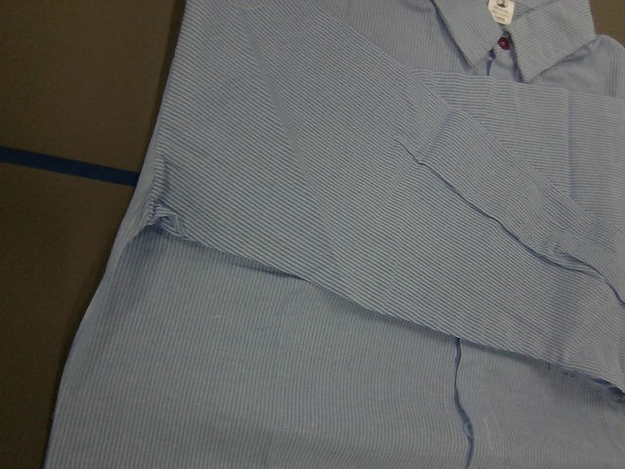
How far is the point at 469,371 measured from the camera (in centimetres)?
33.8

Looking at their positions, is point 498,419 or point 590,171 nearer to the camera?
point 498,419

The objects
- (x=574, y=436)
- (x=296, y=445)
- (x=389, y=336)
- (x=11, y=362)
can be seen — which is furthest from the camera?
(x=574, y=436)

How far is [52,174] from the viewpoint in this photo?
0.926ft

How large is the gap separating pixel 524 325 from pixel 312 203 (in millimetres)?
195

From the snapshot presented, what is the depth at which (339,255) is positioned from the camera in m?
0.325

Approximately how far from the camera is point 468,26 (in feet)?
1.263

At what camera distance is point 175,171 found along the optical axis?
1.000ft

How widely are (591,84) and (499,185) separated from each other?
151mm

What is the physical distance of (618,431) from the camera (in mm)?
365

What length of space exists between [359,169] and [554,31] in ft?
0.785

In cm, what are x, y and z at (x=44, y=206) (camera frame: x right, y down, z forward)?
(-16.5, -1.9, 27.8)

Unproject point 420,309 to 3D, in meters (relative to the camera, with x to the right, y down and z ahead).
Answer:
(0.079, 0.053, 0.335)

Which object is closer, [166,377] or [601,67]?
[166,377]

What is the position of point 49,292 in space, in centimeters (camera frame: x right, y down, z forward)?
(-15.9, 3.3, 27.3)

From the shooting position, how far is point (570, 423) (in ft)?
1.167

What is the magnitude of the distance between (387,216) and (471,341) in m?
0.113

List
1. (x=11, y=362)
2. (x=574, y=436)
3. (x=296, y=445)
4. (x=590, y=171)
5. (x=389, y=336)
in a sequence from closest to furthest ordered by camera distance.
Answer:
(x=11, y=362) → (x=296, y=445) → (x=389, y=336) → (x=574, y=436) → (x=590, y=171)

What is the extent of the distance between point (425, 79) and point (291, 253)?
182 millimetres

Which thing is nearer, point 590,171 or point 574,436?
point 574,436

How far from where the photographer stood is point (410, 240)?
0.342 m

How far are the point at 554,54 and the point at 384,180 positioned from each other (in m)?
0.213

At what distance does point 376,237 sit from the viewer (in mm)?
335
